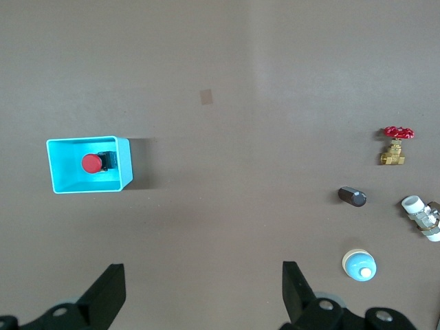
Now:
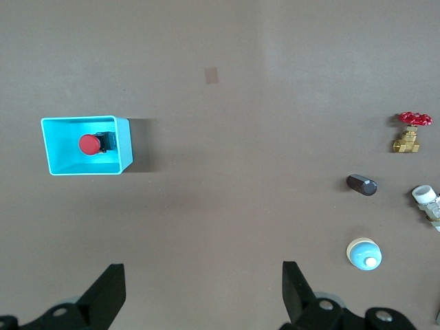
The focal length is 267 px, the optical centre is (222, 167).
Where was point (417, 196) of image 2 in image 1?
[406, 207]
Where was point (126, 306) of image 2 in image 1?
[126, 324]
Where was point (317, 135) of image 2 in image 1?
[308, 150]
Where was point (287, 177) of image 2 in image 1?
[281, 191]
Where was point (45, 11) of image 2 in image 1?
[52, 42]
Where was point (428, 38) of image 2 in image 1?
[405, 59]
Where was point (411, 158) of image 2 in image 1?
[398, 170]
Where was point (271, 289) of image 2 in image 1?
[270, 302]
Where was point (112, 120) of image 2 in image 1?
[113, 140]
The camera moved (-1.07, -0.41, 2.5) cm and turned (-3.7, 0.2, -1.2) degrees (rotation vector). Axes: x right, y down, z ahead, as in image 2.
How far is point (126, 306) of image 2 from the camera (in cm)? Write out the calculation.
In image 1: (126, 324)
Lens distortion: small
Corrected for the turn = (126, 324) rotated by (3.7, -0.2, 1.2) degrees = (125, 300)
Shift in y = 300 - 306 = -6 px, too small to triangulate
Depth by eye ≈ 63.8 cm
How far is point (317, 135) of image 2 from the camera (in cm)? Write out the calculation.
In image 1: (308, 150)
Lens distortion: small
Corrected for the turn = (308, 150) rotated by (3.7, -0.2, 1.2) degrees = (308, 134)
Shift in x = 308 - 317 = -9 px, too small to triangulate
Depth by eye ≈ 51.7 cm
